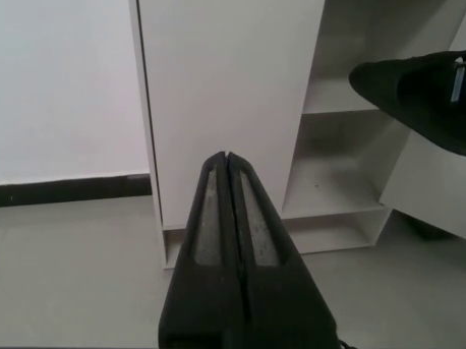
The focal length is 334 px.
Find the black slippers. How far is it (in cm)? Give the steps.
Location: (435, 88)
Edge pixels: (436, 53), (451, 152)
Apparent span = √((451 - 436)² + (152 - 53)²) = 100 px
Actual span ≈ 9.3 cm
Depth = focal length × actual span / apparent span = 334 × 9.3 / 100 = 31.1 cm
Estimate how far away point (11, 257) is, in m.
0.65
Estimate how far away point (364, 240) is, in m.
0.68
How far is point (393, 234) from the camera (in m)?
0.69
